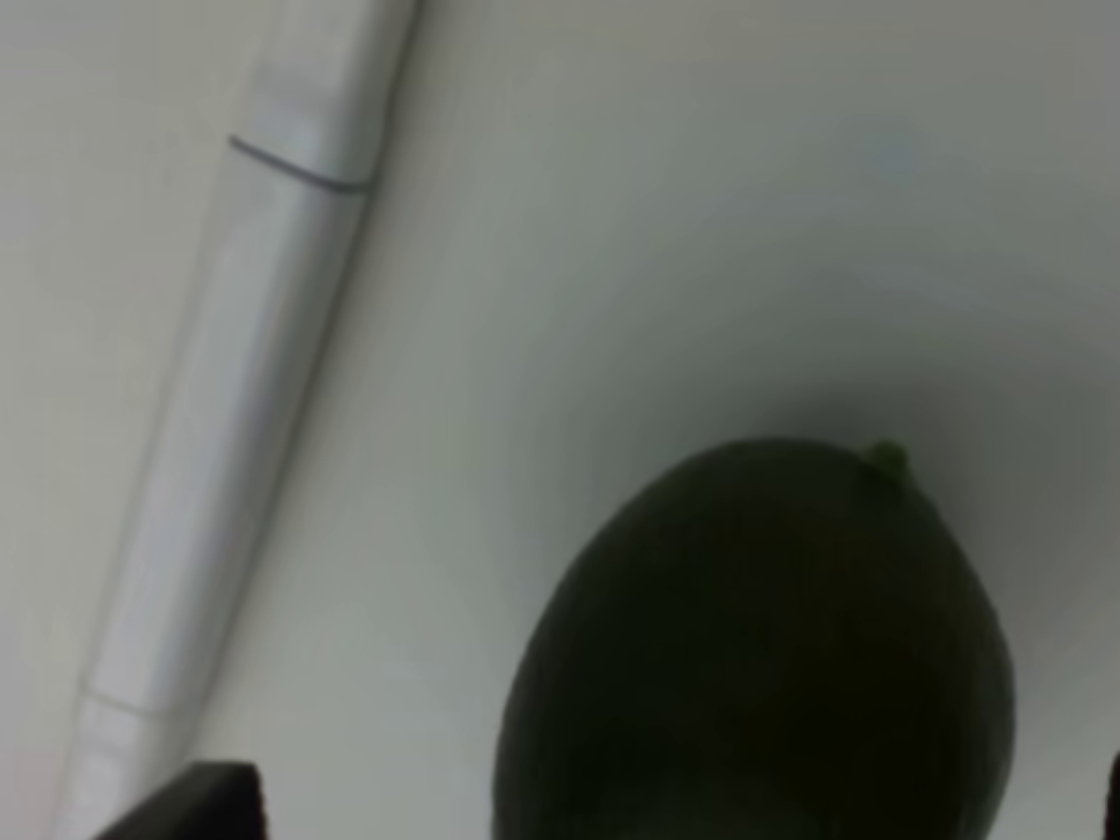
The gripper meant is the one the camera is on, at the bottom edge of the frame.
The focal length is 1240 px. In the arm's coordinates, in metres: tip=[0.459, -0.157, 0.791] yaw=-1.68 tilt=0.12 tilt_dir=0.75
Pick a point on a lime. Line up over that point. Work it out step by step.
Lime: pixel (754, 716)
Spot straight below the gripper: (696, 776)
Error right in the picture ≈ 0.006 m
Error up in the picture ≈ 0.005 m
Picture right, in the arm's axes = (cos(yaw), sin(yaw)) = (cos(-1.68), sin(-1.68)) = (-0.109, -0.994)
Picture up, in the arm's axes = (-sin(yaw), cos(yaw)) = (0.994, -0.109)
Move = error right × picture right + error up × picture up = 0.006 × (-0.109, -0.994) + 0.005 × (0.994, -0.109) = (0.004, -0.007) m
New position = tip + move = (0.459, -0.157) + (0.004, -0.007) = (0.463, -0.164) m
Length of the move = √(0.004² + (-0.007)²) = 0.008 m
Already lined up (within 0.02 m)? 0.008 < 0.02, so yes
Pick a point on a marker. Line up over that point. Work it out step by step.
Marker: pixel (222, 445)
Spot straight below the gripper: (696, 776)
Error right in the picture ≈ -0.074 m
Error up in the picture ≈ 0.017 m
Picture right, in the arm's axes = (cos(yaw), sin(yaw)) = (cos(-1.68), sin(-1.68)) = (-0.109, -0.994)
Picture up, in the arm's axes = (-sin(yaw), cos(yaw)) = (0.994, -0.109)
Move = error right × picture right + error up × picture up = -0.074 × (-0.109, -0.994) + 0.017 × (0.994, -0.109) = (0.025, 0.072) m
New position = tip + move = (0.459, -0.157) + (0.025, 0.072) = (0.484, -0.085) m
Length of the move = √(0.025² + 0.072²) = 0.076 m
Already lined up (within 0.02 m)? 0.076 ≥ 0.02, so no
